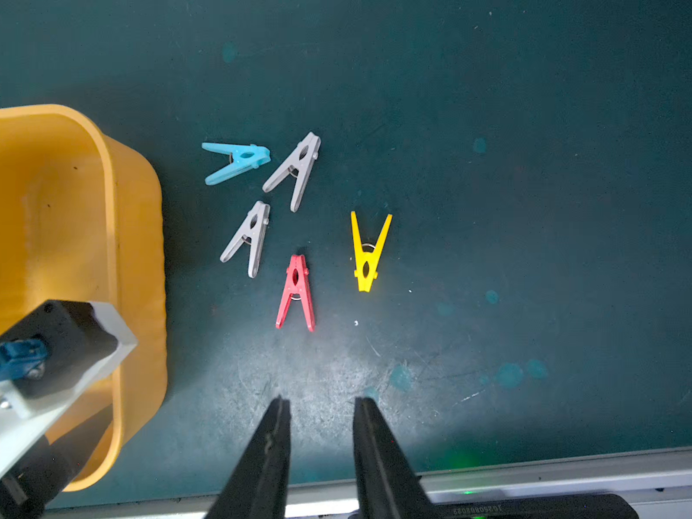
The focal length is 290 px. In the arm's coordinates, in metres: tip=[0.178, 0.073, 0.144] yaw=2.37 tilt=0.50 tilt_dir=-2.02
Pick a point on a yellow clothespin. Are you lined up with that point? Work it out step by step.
Yellow clothespin: at (365, 258)
Where the gripper would land: (344, 326)
Error right in the picture ≈ 0.016 m
Error up in the picture ≈ 0.051 m
Picture right, in the arm's axes = (cos(yaw), sin(yaw)) = (cos(2.37), sin(2.37)) = (-0.717, 0.697)
Picture up, in the arm's axes = (-sin(yaw), cos(yaw)) = (-0.697, -0.717)
Move = error right · picture right + error up · picture up = 0.016 · (-0.717, 0.697) + 0.051 · (-0.697, -0.717) = (-0.047, -0.025) m
Goal = tip + move = (0.178, 0.073) + (-0.047, -0.025) = (0.131, 0.048) m
Distance to move = √((-0.047)² + (-0.025)²) = 0.053 m
Lined up (within 0.02 m)? 0.053 ≥ 0.02, so no
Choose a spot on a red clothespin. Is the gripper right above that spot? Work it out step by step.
Red clothespin: at (296, 287)
Where the gripper would land: (344, 326)
Error right in the picture ≈ -0.038 m
Error up in the picture ≈ 0.030 m
Picture right, in the arm's axes = (cos(yaw), sin(yaw)) = (cos(2.37), sin(2.37)) = (-0.717, 0.697)
Picture up, in the arm's axes = (-sin(yaw), cos(yaw)) = (-0.697, -0.717)
Move = error right · picture right + error up · picture up = -0.038 · (-0.717, 0.697) + 0.030 · (-0.697, -0.717) = (0.006, -0.048) m
Goal = tip + move = (0.178, 0.073) + (0.006, -0.048) = (0.184, 0.025) m
Distance to move = √(0.006² + (-0.048)²) = 0.048 m
Lined up (within 0.02 m)? 0.048 ≥ 0.02, so no
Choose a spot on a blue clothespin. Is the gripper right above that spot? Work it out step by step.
Blue clothespin: at (250, 157)
Where the gripper would land: (344, 326)
Error right in the picture ≈ -0.078 m
Error up in the picture ≈ 0.128 m
Picture right, in the arm's axes = (cos(yaw), sin(yaw)) = (cos(2.37), sin(2.37)) = (-0.717, 0.697)
Picture up, in the arm's axes = (-sin(yaw), cos(yaw)) = (-0.697, -0.717)
Move = error right · picture right + error up · picture up = -0.078 · (-0.717, 0.697) + 0.128 · (-0.697, -0.717) = (-0.033, -0.146) m
Goal = tip + move = (0.178, 0.073) + (-0.033, -0.146) = (0.145, -0.073) m
Distance to move = √((-0.033)² + (-0.146)²) = 0.150 m
Lined up (within 0.02 m)? 0.150 ≥ 0.02, so no
